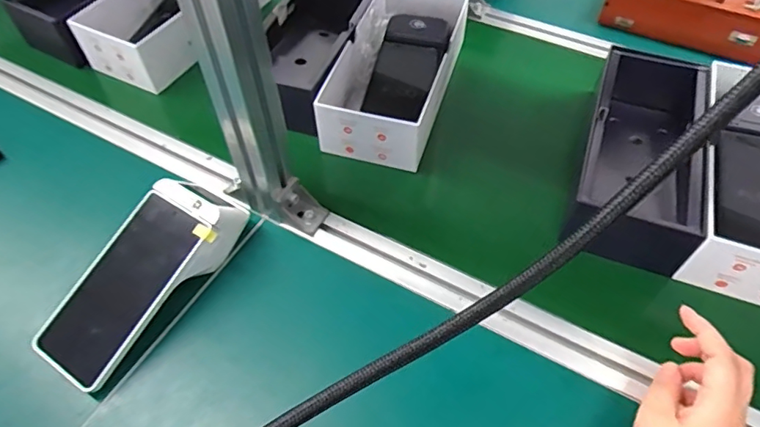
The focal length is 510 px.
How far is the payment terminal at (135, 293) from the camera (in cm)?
46.8
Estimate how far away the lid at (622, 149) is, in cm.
55.9
